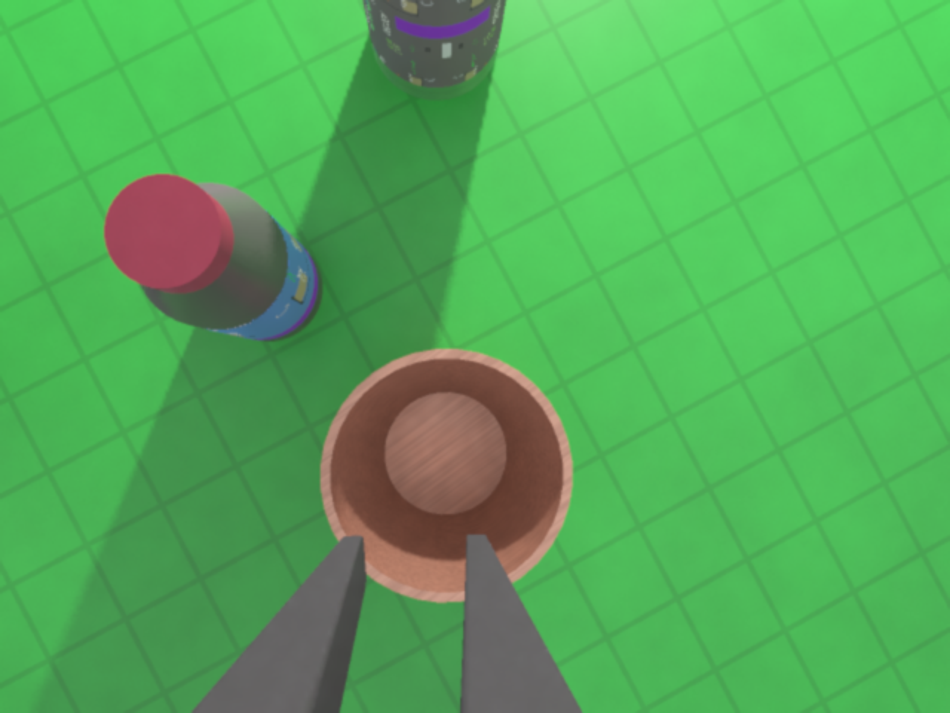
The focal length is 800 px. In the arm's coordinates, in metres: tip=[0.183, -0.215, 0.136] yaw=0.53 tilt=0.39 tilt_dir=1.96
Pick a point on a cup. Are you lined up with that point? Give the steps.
Cup: at (446, 470)
Spot straight below the gripper: (432, 438)
Gap right in the picture ≈ 0.005 m
Gap up in the picture ≈ -0.012 m
Picture right, in the arm's axes = (cos(yaw), sin(yaw)) = (cos(0.53), sin(0.53)) = (0.863, 0.506)
Picture up, in the arm's axes = (-sin(yaw), cos(yaw)) = (-0.506, 0.863)
Move = gap right × picture right + gap up × picture up = 0.005 × (0.863, 0.506) + (-0.012) × (-0.506, 0.863) = (0.010, -0.008) m
Target = tip + move = (0.183, -0.215) + (0.010, -0.008) = (0.193, -0.223) m
Distance to move = √(0.010² + (-0.008)²) = 0.013 m
Lined up (within 0.02 m)? 0.013 < 0.02, so yes
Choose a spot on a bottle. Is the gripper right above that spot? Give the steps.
Bottle: at (213, 257)
Spot straight below the gripper: (432, 438)
Gap right in the picture ≈ -0.056 m
Gap up in the picture ≈ 0.057 m
Picture right, in the arm's axes = (cos(yaw), sin(yaw)) = (cos(0.53), sin(0.53)) = (0.863, 0.506)
Picture up, in the arm's axes = (-sin(yaw), cos(yaw)) = (-0.506, 0.863)
Move = gap right × picture right + gap up × picture up = -0.056 × (0.863, 0.506) + 0.057 × (-0.506, 0.863) = (-0.077, 0.021) m
Target = tip + move = (0.183, -0.215) + (-0.077, 0.021) = (0.106, -0.194) m
Distance to move = √((-0.077)² + 0.021²) = 0.080 m
Lined up (within 0.02 m)? 0.080 ≥ 0.02, so no
